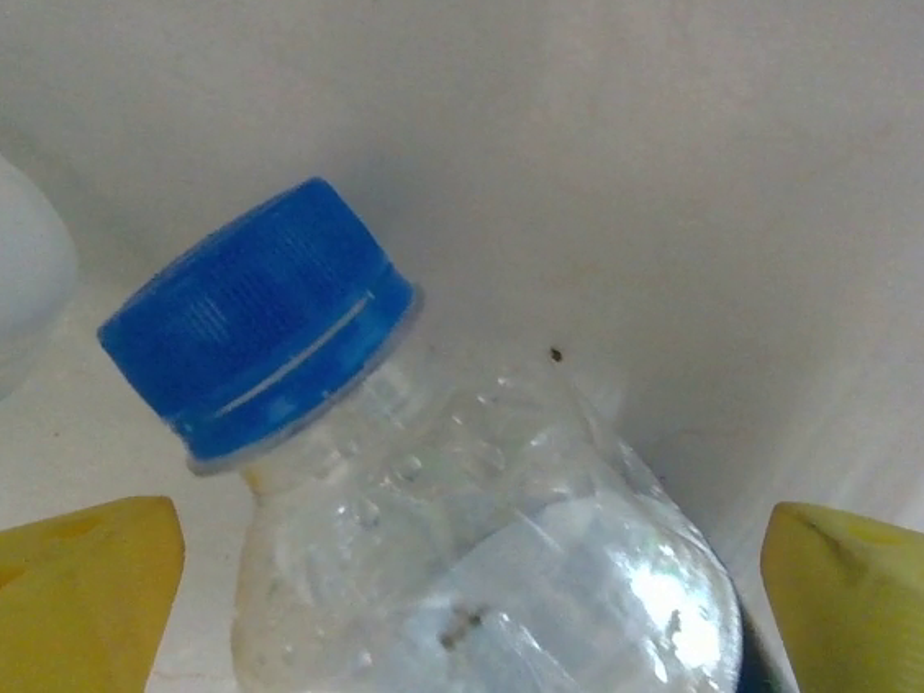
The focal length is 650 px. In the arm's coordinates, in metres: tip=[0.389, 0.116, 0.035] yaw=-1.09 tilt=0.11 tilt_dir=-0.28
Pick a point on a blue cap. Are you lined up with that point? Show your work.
Blue cap: pixel (256, 317)
Where the gripper would land: (474, 529)
Error right in the image ≈ -0.022 m
Error up in the image ≈ 0.042 m
Image right, in the arm's axes = (cos(yaw), sin(yaw)) = (cos(-1.09), sin(-1.09)) = (0.462, -0.887)
Image up, in the arm's axes = (-sin(yaw), cos(yaw)) = (0.887, 0.462)
Move = error right × image right + error up × image up = -0.022 × (0.462, -0.887) + 0.042 × (0.887, 0.462) = (0.027, 0.039) m
New position = tip + move = (0.389, 0.116) + (0.027, 0.039) = (0.416, 0.155) m
Distance to move = √(0.027² + 0.039²) = 0.047 m
Lined up (within 0.02 m)? 0.047 ≥ 0.02, so no
